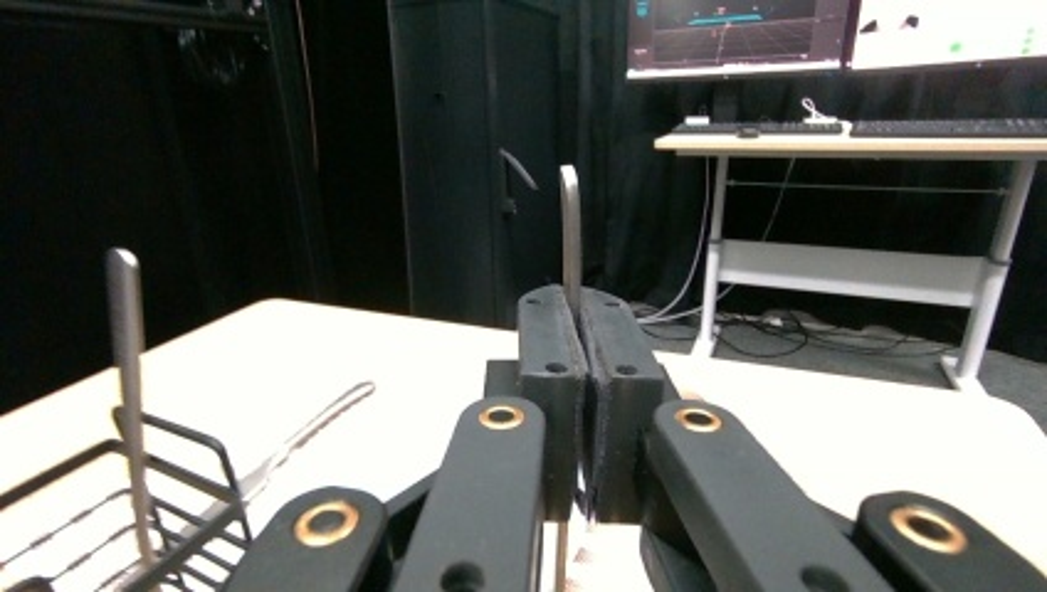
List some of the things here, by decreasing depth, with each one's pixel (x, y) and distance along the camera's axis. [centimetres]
computer monitor: [667, 38], 160.9 cm
black metal cabinet: [475, 80], 148.4 cm
white standing desk: [974, 284], 146.2 cm
black keyboard: [744, 129], 133.4 cm
black keyboard: [956, 127], 123.5 cm
white standing desk: [248, 378], 51.5 cm

